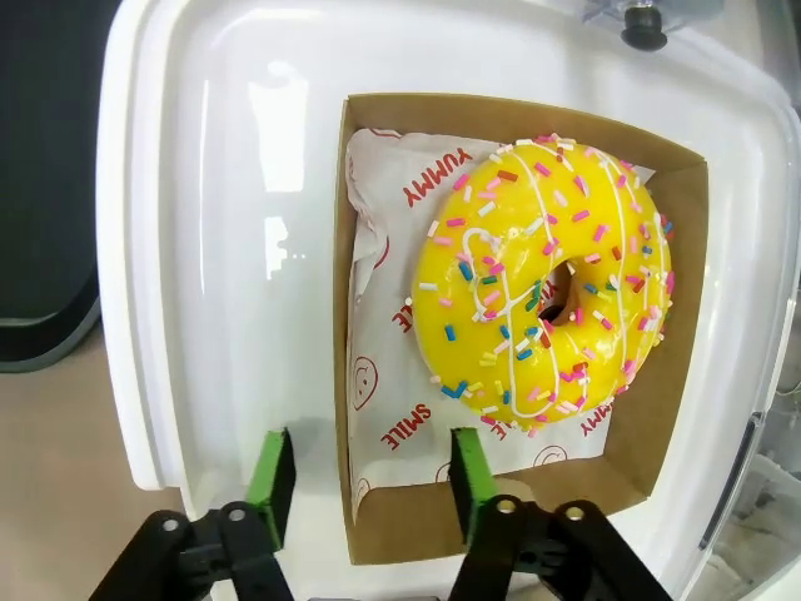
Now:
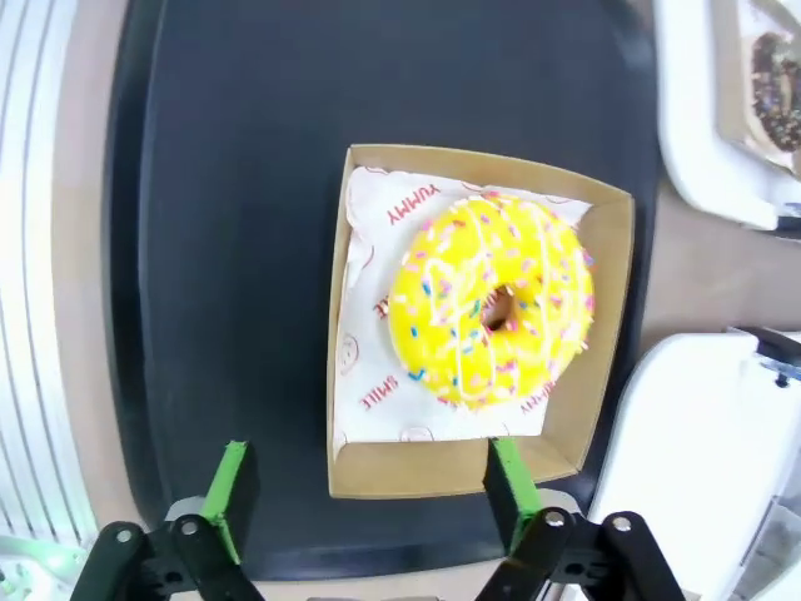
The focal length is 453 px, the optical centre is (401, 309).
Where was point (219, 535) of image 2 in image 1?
on the gripper
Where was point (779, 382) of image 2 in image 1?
[632, 37]
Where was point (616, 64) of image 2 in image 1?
out of view
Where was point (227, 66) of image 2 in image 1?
out of view
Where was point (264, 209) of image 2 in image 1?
out of view
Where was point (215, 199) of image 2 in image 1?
out of view
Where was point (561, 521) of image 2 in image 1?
on the gripper
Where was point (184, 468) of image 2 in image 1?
out of view
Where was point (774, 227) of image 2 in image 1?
out of view
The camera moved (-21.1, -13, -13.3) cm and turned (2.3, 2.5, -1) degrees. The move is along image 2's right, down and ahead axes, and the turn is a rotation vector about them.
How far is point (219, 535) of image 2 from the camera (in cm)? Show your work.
In image 1: it moves with the camera, so can't triangulate
Depth by eye: about 8.8 cm
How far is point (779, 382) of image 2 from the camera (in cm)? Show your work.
In image 1: (632, 37)
Lens distortion: too large to triangulate
Depth by eye: about 24.6 cm
